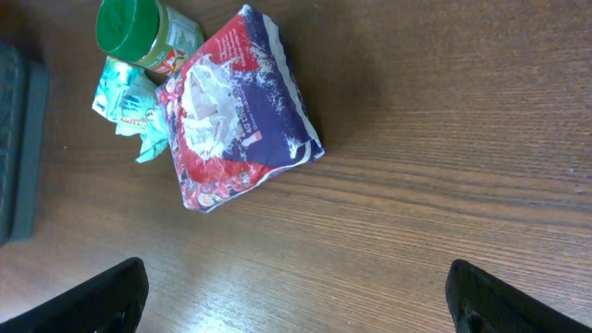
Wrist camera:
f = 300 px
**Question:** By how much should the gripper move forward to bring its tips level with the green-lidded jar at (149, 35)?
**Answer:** Still 22.6 cm.

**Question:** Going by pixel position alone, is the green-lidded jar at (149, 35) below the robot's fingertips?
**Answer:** No.

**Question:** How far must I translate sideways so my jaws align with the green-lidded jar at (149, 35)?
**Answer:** For the green-lidded jar at (149, 35): 13.4 cm to the left.

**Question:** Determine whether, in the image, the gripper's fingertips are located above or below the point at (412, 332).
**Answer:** In the image, the gripper's fingertips are above the point at (412, 332).

